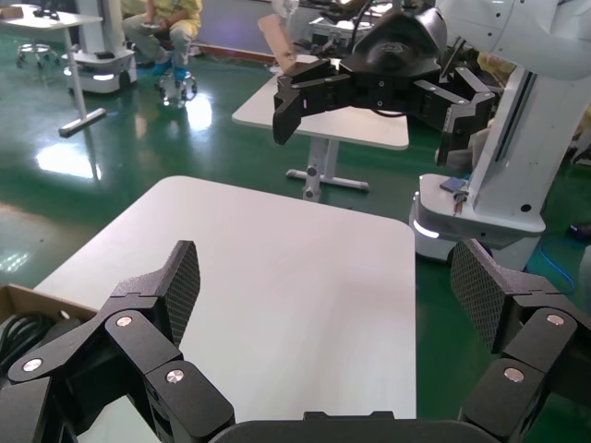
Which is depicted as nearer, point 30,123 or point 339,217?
point 339,217

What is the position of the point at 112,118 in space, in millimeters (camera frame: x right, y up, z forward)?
(-1471, 826, 3226)

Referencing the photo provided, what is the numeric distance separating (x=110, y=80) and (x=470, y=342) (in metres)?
3.477

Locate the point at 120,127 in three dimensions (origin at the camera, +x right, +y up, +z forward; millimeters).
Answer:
(-1345, 720, 3091)

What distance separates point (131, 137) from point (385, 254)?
2.645 metres

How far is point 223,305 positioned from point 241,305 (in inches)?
1.10

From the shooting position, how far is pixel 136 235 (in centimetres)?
78.3

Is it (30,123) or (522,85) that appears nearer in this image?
(522,85)

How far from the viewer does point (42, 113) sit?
321.5 cm

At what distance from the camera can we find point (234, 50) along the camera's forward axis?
474.8 cm

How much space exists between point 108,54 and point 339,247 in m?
3.569

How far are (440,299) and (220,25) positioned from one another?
4.118 meters

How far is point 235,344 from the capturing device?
58.2cm

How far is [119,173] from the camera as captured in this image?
2469 millimetres

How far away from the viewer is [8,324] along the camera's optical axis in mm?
540

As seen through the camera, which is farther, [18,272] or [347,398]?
[18,272]

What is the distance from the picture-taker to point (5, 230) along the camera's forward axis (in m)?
1.921

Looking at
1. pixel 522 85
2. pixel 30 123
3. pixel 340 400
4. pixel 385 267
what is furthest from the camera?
pixel 30 123

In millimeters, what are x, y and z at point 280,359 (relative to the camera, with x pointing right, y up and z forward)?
(-21, -195, 565)

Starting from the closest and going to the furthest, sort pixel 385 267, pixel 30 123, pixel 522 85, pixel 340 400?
1. pixel 340 400
2. pixel 385 267
3. pixel 522 85
4. pixel 30 123

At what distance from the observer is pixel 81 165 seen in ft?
8.278

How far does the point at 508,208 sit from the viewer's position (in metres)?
1.740

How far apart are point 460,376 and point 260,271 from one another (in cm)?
114.2
